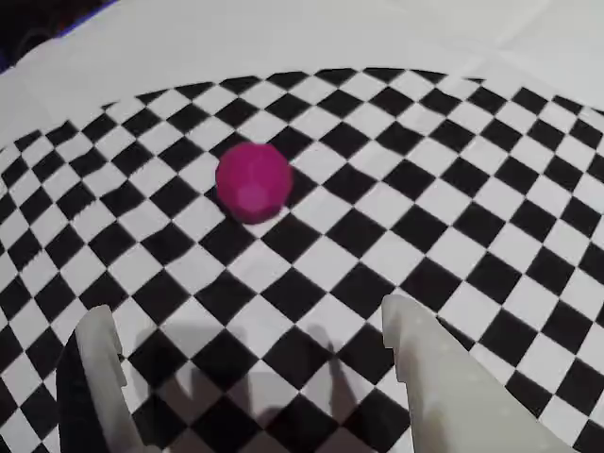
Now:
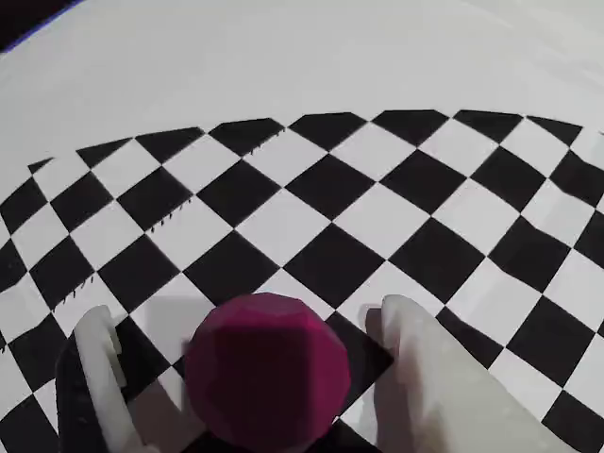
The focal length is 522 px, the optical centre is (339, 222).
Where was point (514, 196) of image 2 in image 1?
[393, 112]
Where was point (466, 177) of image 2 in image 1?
[365, 103]
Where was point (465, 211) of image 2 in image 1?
[362, 119]
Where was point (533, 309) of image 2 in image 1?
[398, 165]
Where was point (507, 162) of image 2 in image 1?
[391, 95]
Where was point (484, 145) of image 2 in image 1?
[379, 86]
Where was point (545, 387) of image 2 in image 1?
[403, 202]
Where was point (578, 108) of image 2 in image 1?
[448, 64]
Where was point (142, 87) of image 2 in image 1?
[172, 61]
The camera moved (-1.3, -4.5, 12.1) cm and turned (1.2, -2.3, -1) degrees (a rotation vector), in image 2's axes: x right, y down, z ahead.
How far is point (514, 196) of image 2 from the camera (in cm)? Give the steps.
Match in image 1: (393, 112)
Lens distortion: too large to triangulate
Depth ~ 15.2 cm
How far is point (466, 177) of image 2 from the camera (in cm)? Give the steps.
Match in image 1: (365, 103)
Lens distortion: small
Without the rotation = (365, 103) rotated by (-1.2, 2.3, 1) degrees = (388, 115)
Disparity in x = 388 - 466 = -78 px
Pixels from centre = 388 - 339 = 49 px
Depth = (focal length * move right - pixels from centre * move ahead) / disparity = (522 * (-1.3) - 49 * 12.1) / (-78) = (-678.6 - 592.9) / (-78) = -1271.5 / (-78) = 16.3 cm
